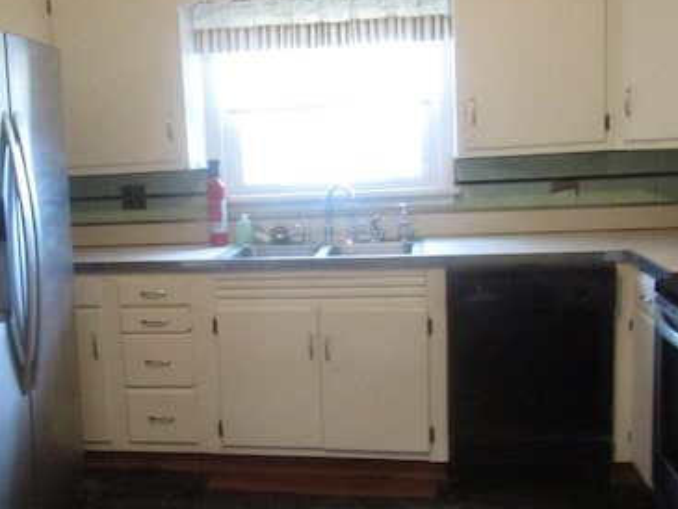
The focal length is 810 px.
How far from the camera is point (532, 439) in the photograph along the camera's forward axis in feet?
9.73

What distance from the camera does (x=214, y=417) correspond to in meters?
3.13

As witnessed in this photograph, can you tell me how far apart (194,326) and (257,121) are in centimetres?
104

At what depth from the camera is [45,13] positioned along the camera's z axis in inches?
131

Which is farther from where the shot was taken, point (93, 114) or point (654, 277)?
point (93, 114)

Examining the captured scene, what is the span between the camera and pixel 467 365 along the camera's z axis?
9.71 feet

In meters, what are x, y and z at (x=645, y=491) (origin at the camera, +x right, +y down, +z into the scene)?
(1.05, 0.82, 2.88)

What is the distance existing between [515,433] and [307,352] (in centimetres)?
81

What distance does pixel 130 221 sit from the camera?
366cm

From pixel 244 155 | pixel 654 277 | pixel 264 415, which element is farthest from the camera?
pixel 244 155

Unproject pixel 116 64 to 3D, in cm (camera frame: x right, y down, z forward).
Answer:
(-94, -80, 334)

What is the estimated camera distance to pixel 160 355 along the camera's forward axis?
3.12m

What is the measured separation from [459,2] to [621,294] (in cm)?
127

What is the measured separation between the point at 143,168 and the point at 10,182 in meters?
1.05

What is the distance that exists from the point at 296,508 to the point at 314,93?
1758 millimetres

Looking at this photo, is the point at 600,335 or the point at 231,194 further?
the point at 231,194

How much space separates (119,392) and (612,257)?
191cm

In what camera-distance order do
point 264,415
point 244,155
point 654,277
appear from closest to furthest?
point 654,277, point 264,415, point 244,155

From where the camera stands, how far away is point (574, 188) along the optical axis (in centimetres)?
350

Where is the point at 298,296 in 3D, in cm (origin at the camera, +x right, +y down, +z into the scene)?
(-16, 16, 304)

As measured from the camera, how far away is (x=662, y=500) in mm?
2372

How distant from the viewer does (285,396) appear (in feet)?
10.1

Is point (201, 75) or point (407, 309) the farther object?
point (201, 75)
